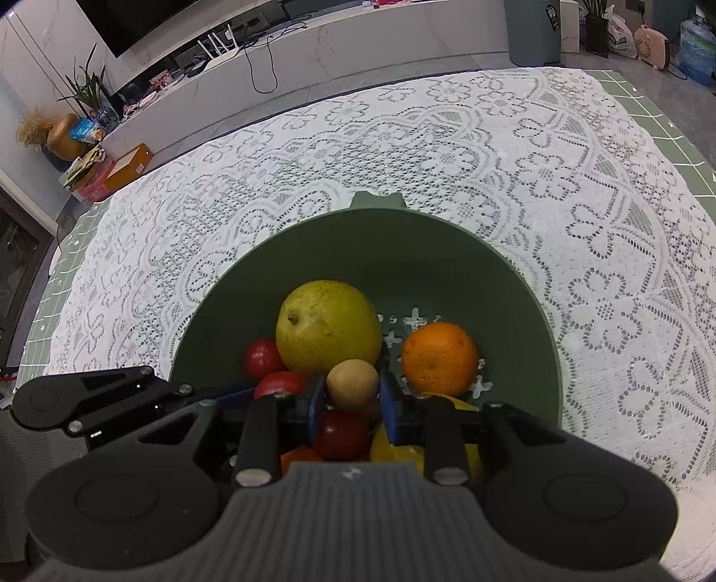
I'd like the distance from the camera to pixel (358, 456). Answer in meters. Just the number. 0.164
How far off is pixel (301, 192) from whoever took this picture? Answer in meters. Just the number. 0.335
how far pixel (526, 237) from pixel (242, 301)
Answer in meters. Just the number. 0.212
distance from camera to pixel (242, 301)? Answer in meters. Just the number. 0.200
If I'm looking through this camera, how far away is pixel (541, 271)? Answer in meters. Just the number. 0.216
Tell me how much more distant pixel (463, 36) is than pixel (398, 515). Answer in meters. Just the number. 1.066
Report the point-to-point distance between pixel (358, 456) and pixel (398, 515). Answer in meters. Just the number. 0.130
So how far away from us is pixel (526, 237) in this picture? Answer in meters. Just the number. 0.233
